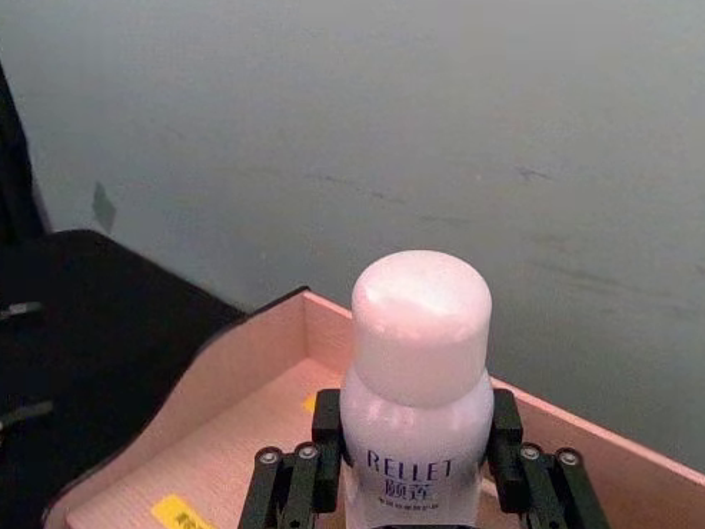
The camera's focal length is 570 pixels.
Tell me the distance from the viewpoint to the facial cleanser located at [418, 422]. 5.4 in
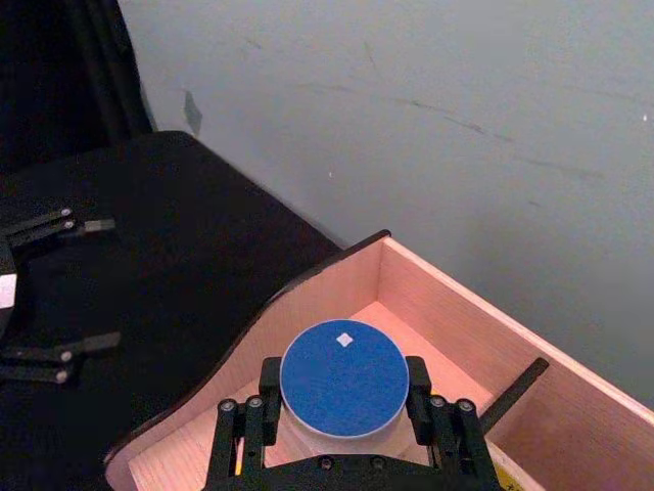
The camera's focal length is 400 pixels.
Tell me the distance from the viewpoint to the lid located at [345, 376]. 5.6 in
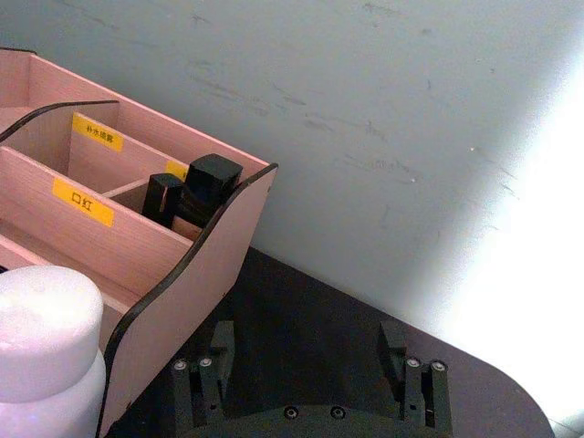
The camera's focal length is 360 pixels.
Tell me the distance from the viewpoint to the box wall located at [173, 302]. 8.7 in
